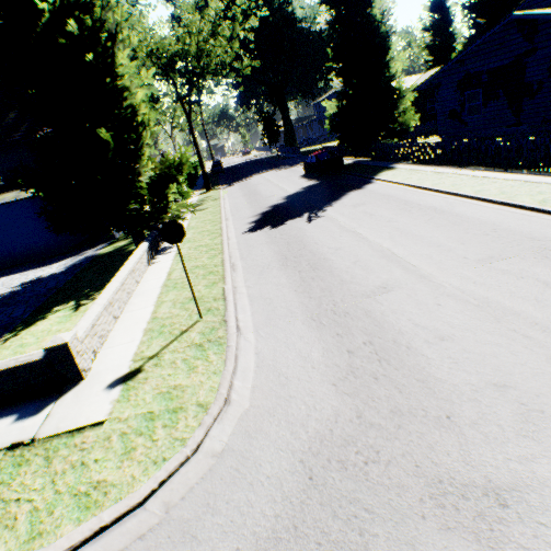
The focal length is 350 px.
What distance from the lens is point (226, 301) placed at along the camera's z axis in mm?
8613

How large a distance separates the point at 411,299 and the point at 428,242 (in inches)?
124

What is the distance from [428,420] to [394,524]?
1.31m

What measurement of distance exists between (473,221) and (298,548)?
958cm

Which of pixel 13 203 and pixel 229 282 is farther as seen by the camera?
pixel 13 203

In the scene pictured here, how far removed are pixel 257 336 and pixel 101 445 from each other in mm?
3073

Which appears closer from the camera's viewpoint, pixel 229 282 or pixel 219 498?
pixel 219 498

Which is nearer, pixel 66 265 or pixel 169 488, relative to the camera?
pixel 169 488

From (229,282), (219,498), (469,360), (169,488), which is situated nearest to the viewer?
(219,498)

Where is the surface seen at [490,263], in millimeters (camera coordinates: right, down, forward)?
(4757, -293, 7764)

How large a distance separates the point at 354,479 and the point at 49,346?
559cm

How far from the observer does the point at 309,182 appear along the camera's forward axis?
24.2 metres

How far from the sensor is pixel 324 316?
23.5 feet

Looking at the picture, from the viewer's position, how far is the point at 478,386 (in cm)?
464

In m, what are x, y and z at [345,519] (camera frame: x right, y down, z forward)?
(0.67, 2.33, 3.56)

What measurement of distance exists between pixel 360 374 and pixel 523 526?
2429 millimetres

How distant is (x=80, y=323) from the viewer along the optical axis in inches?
293

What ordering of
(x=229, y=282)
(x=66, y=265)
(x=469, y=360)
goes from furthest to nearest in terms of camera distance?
(x=66, y=265)
(x=229, y=282)
(x=469, y=360)

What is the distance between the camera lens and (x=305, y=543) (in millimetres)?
3453

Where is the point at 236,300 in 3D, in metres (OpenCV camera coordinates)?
(-0.99, 0.60, 8.84)

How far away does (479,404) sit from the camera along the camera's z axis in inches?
173

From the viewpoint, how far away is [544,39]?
54.4 ft

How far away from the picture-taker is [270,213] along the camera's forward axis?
1760 cm
